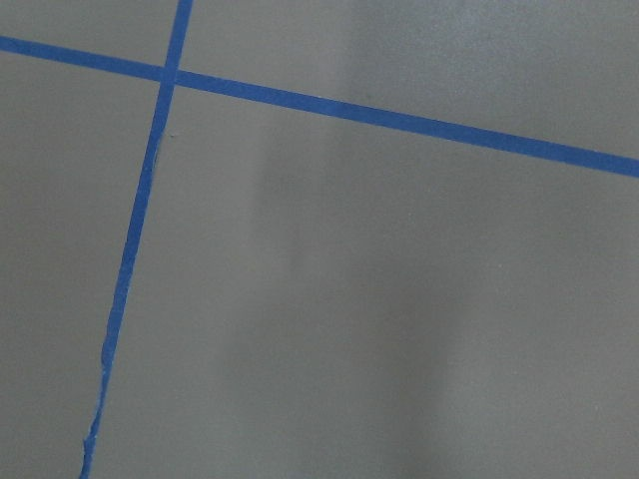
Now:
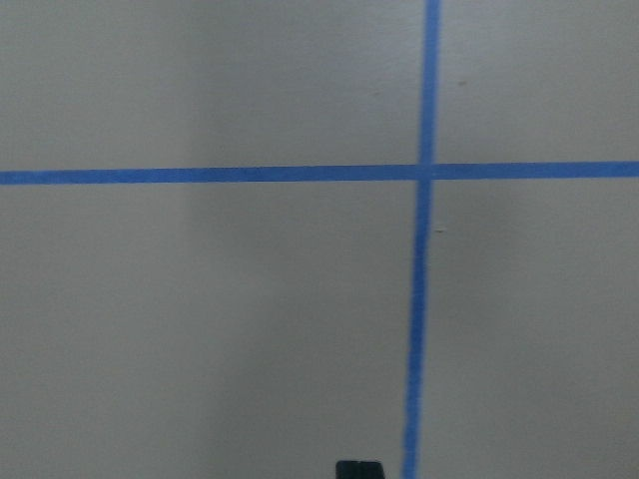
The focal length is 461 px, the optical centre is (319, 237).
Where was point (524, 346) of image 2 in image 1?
[225, 257]
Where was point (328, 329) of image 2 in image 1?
[61, 209]
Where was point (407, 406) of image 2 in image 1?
[116, 291]
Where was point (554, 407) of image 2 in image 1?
[239, 317]
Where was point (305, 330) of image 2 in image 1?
[41, 206]
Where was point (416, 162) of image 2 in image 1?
[163, 64]
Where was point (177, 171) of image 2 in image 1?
out of view
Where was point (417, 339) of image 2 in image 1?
[135, 233]
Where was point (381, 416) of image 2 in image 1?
[93, 296]
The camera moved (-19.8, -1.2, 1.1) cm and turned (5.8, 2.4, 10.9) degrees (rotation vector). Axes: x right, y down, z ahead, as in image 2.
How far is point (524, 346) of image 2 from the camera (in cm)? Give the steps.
In image 1: (225, 257)
Lens distortion: small
Corrected for the turn = (225, 257) rotated by (-5.8, -2.4, -10.9) degrees = (214, 324)
Shift in x = 214 - 524 = -310 px
Pixels from centre = 214 - 319 = -105 px
Depth = (focal length * move right - pixels from centre * move ahead) / shift = (461 * (-19.8) - (-105) * 1.1) / (-310) = (-9127.8 - (-115.5)) / (-310) = -9012.3 / (-310) = 29.1 cm
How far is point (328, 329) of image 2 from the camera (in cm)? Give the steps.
In image 1: (61, 209)
Lens distortion: small
Corrected for the turn = (61, 209) rotated by (-5.8, -2.4, -10.9) degrees = (38, 308)
Shift in x = 38 - 328 = -290 px
Pixels from centre = 38 - 319 = -281 px
Depth = (focal length * move right - pixels from centre * move ahead) / shift = (461 * (-19.8) - (-281) * 1.1) / (-290) = (-9127.8 - (-309.1)) / (-290) = -8818.7 / (-290) = 30.4 cm
